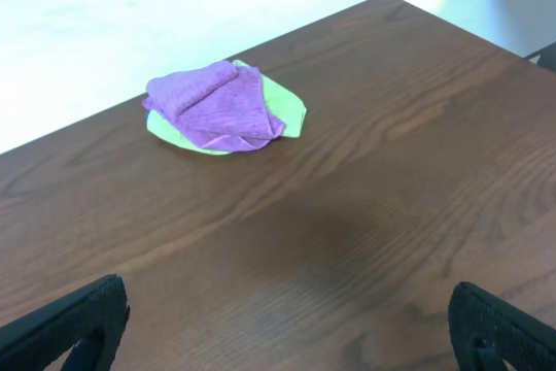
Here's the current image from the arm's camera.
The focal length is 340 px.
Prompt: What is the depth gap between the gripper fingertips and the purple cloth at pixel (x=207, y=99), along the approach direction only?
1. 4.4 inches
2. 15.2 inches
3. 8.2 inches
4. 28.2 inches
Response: 2.

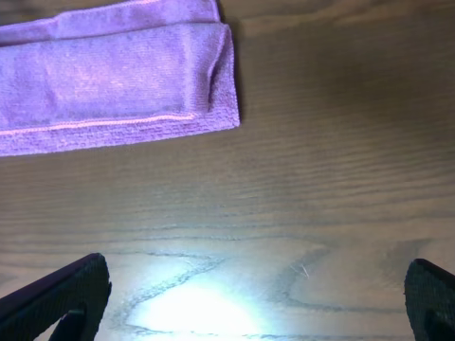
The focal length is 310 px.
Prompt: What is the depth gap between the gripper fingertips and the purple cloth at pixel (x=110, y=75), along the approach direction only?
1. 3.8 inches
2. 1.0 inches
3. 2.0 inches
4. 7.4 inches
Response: 4.

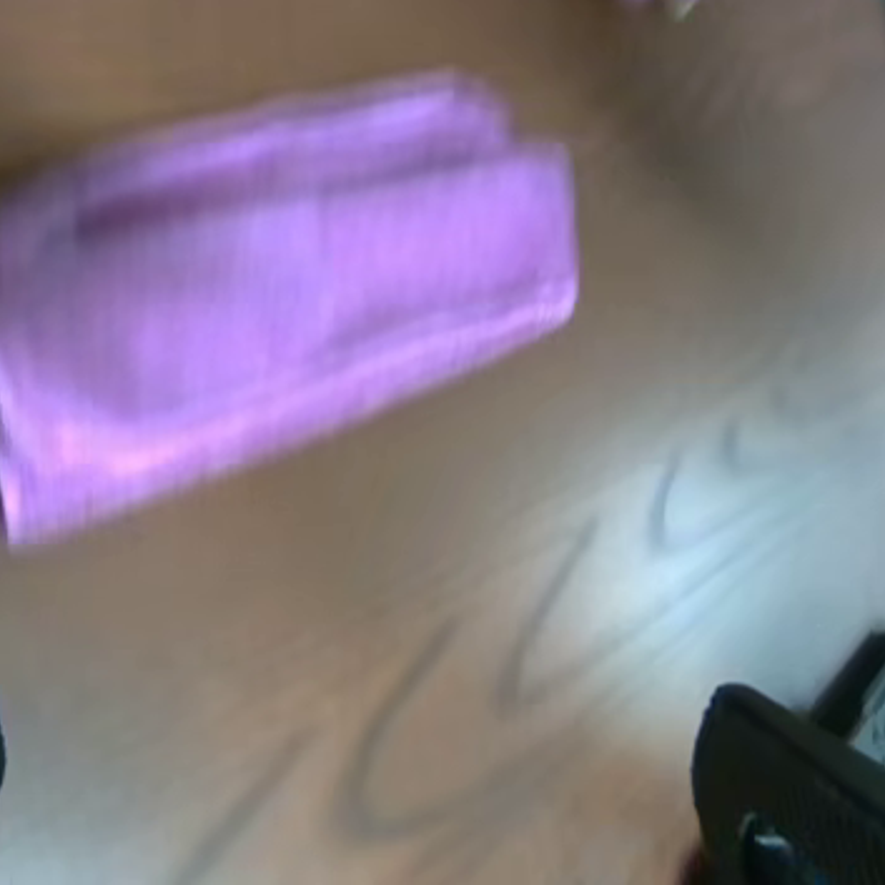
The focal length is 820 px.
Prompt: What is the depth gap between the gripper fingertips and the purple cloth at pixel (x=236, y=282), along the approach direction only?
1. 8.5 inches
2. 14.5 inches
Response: 1.

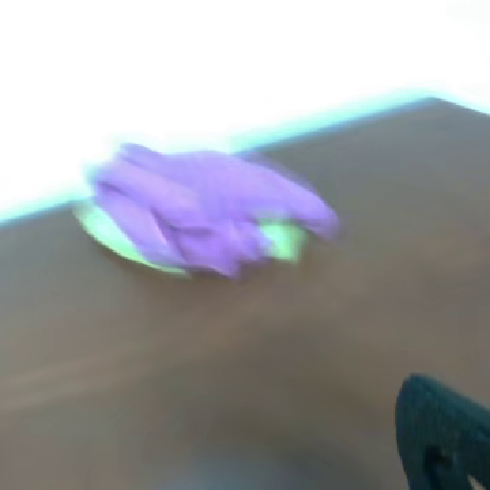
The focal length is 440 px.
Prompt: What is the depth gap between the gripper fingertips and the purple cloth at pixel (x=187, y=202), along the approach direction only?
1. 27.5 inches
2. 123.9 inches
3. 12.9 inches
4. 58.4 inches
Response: 3.

